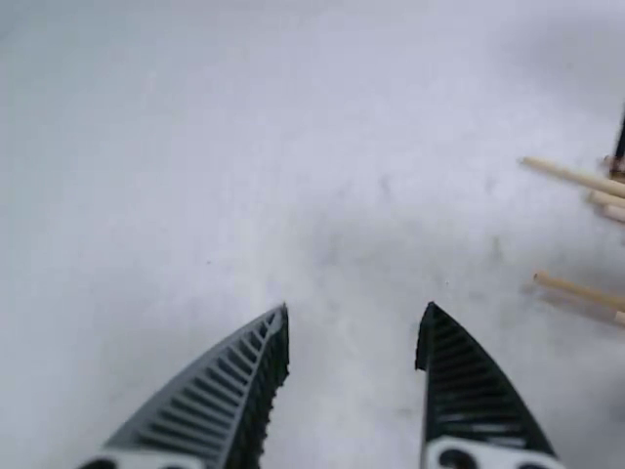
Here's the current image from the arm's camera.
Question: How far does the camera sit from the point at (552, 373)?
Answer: The camera is 166 mm from the point at (552, 373).

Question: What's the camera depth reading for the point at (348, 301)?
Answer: 188 mm or so.

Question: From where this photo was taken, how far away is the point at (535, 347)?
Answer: Looks like 171 mm.

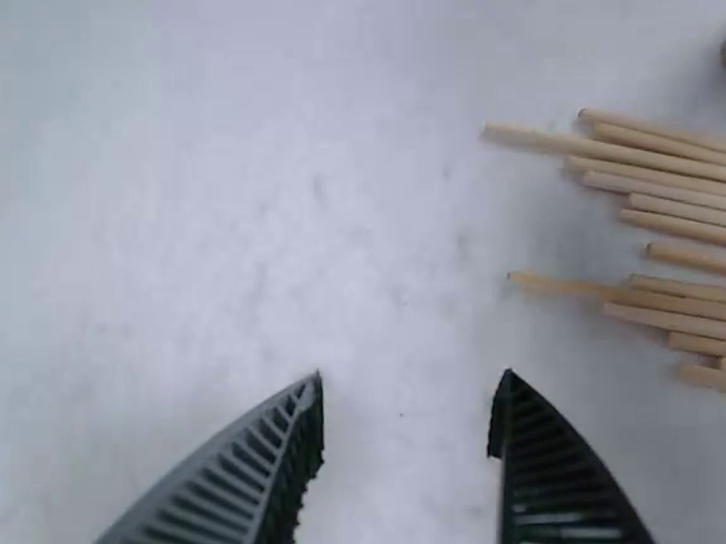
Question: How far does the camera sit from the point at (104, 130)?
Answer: The camera is 231 mm from the point at (104, 130).

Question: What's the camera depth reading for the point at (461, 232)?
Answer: 196 mm or so.

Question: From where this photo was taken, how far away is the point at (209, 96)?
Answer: Looks like 232 mm.

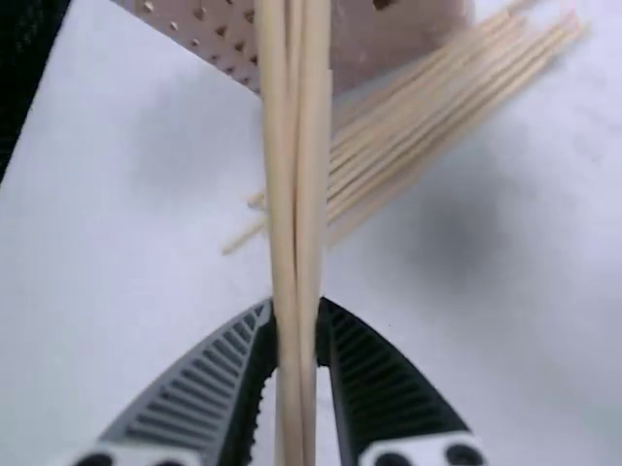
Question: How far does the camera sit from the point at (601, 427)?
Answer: The camera is 223 mm from the point at (601, 427).

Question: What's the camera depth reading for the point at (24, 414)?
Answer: 365 mm or so.

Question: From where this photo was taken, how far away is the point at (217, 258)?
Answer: Looks like 301 mm.

